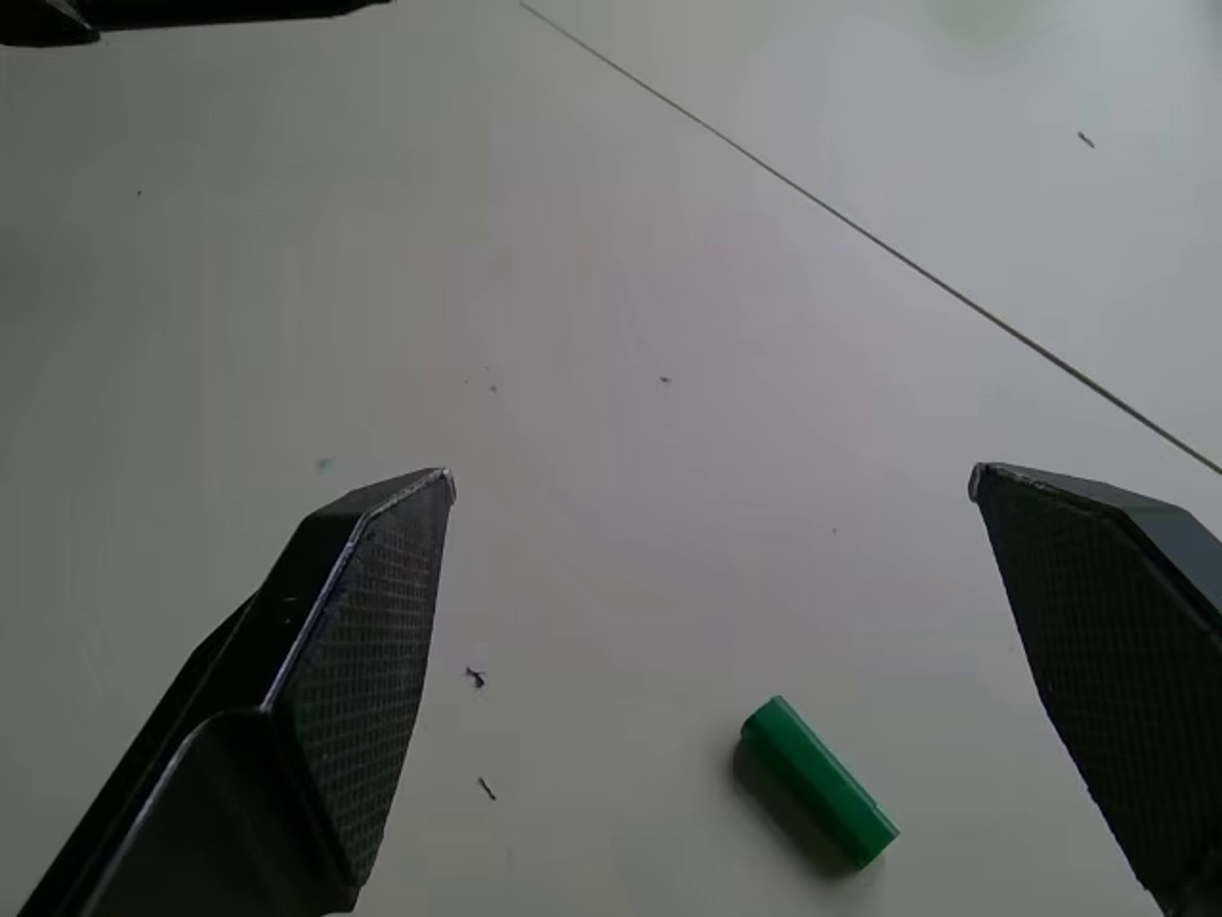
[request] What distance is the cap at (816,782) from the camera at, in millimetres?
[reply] Its depth is about 145 millimetres.
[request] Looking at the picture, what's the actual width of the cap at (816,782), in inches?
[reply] I'd put it at 0.4 inches.
